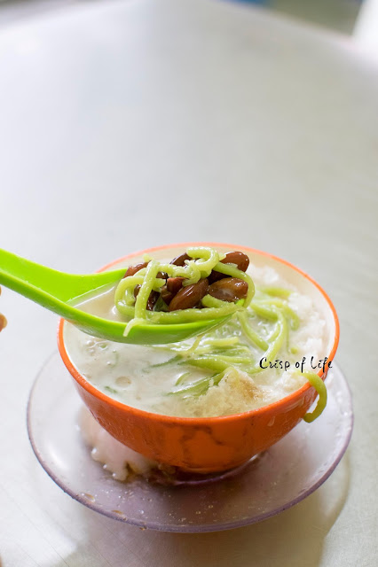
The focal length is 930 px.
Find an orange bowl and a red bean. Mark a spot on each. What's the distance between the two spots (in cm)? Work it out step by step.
Orange bowl: at (207, 431), depth ≈ 36.4 cm
Red bean: at (229, 289), depth ≈ 39.7 cm
Gap across the image ≈ 5.6 cm
Depth gap = 39.7 - 36.4 = 3.3 cm
Straight-line distance = sqrt(gap across the image^2 + depth gap^2) = sqrt(5.6^2 + 3.3^2) = 6.5 cm
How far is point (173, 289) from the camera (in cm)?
39.5
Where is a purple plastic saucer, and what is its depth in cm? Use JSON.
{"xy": [187, 500], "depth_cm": 38.9}
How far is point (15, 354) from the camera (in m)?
0.482
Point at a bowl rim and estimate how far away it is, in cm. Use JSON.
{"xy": [199, 420], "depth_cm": 36.1}
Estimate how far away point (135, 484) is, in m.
0.397
